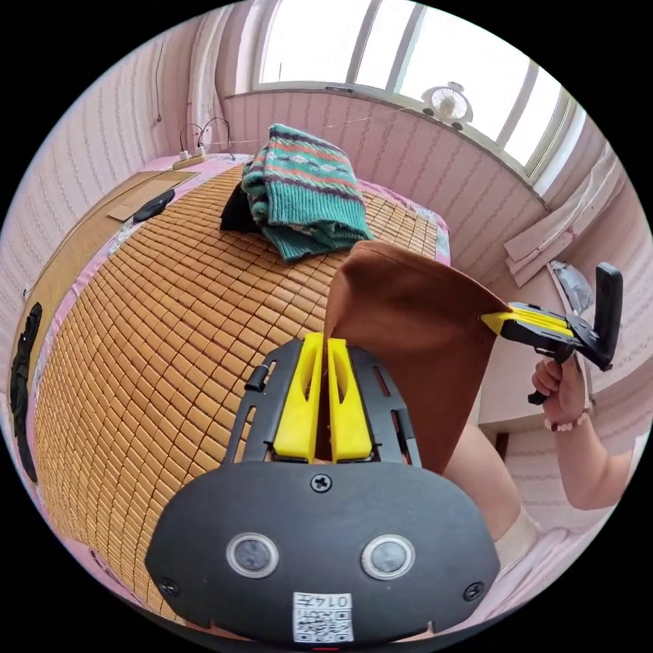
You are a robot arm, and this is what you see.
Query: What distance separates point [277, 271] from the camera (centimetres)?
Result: 33.9 cm.
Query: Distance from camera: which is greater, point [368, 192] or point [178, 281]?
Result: Point [368, 192].
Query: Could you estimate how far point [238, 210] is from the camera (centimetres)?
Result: 34.6 cm.
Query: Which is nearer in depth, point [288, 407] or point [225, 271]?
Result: Point [288, 407].
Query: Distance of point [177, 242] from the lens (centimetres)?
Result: 34.1 cm.
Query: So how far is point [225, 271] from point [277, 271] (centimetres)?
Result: 10.1 cm.
